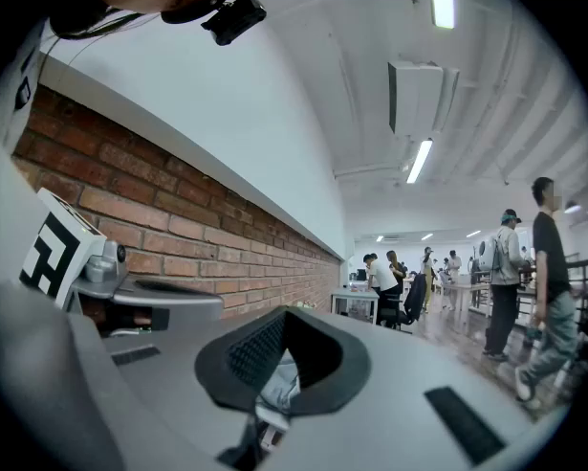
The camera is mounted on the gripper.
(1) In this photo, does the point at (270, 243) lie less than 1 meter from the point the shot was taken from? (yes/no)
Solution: yes
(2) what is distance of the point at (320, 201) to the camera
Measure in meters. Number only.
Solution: 1.31
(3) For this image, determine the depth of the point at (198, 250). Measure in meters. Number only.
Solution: 0.41
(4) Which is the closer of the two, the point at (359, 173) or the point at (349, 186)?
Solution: point at (359, 173)
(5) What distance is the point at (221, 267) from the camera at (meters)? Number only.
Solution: 0.48
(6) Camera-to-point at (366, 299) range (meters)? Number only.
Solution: 2.09
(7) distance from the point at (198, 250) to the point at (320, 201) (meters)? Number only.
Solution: 1.12
